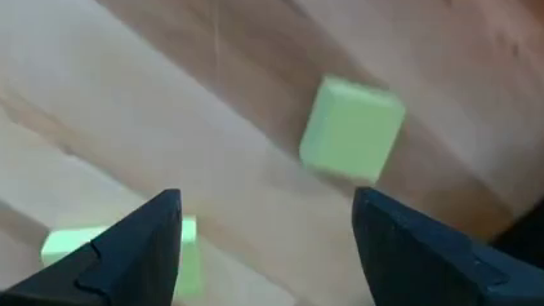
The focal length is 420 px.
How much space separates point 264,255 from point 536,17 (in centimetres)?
14.2

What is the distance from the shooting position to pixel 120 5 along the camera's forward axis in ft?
0.447

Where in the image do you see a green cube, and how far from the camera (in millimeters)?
[352, 132], 169 millimeters

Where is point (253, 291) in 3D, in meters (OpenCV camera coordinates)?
(-0.009, 0.064, 0.199)

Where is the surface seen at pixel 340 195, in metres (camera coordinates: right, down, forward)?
(0.029, 0.018, 0.183)

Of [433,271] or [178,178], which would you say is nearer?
[433,271]

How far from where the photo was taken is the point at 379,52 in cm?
15.8

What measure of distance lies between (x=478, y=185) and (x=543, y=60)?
5.6 centimetres

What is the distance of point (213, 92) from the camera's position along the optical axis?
0.507ft

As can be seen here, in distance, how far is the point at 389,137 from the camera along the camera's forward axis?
0.172m

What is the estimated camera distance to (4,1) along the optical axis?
0.129 metres

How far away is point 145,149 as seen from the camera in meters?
0.160

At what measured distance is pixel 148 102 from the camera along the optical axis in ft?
0.500

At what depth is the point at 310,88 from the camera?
16.0 centimetres

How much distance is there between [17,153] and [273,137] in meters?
0.099

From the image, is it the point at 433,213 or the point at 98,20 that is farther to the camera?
the point at 433,213

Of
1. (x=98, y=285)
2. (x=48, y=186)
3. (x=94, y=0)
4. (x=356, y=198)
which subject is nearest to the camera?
(x=98, y=285)

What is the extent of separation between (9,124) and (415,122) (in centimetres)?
15.7
